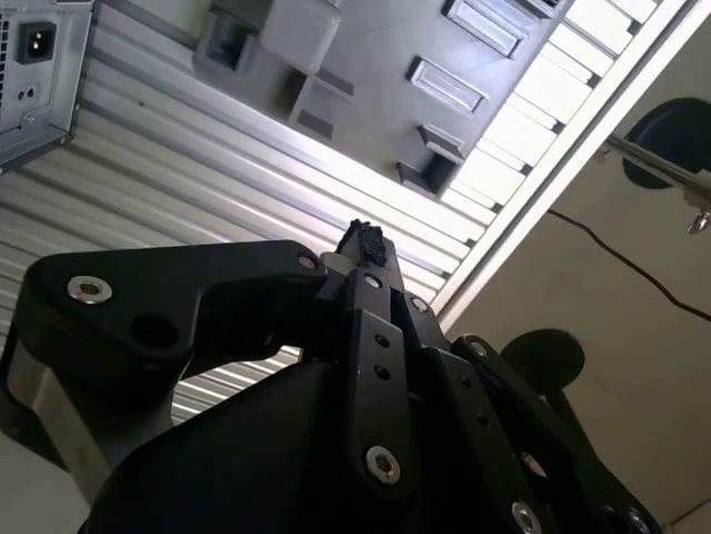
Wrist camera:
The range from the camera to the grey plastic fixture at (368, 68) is 31.6 cm.
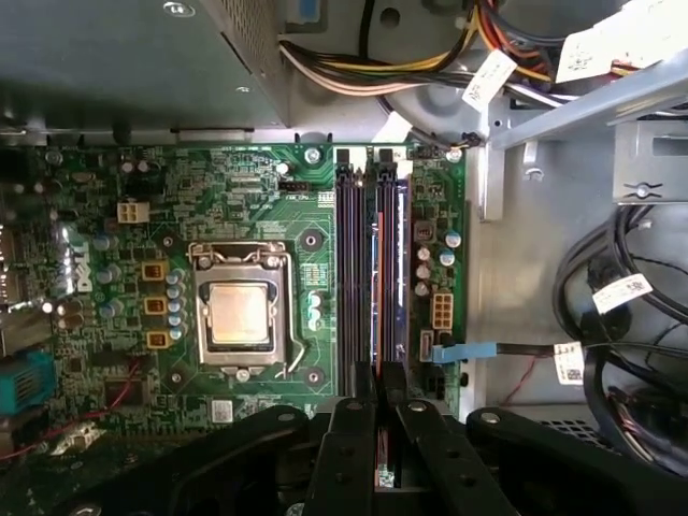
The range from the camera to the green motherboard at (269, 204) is 22.0 cm.
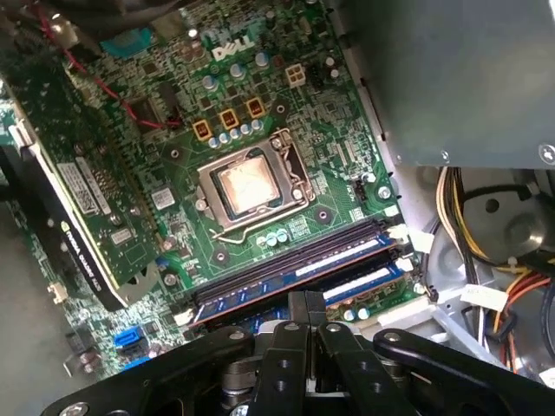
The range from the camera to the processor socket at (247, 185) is 22.3 cm.
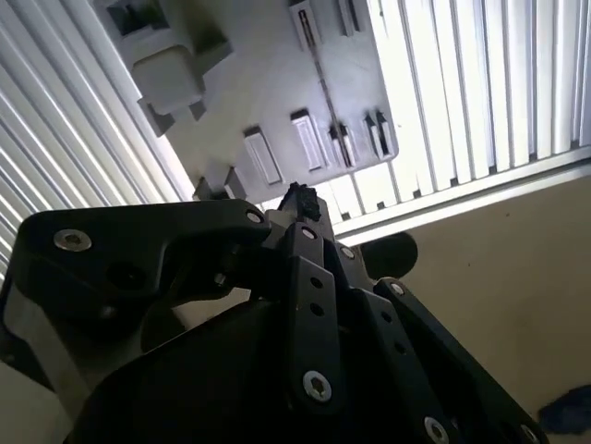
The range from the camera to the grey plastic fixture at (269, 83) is 32.2 cm.
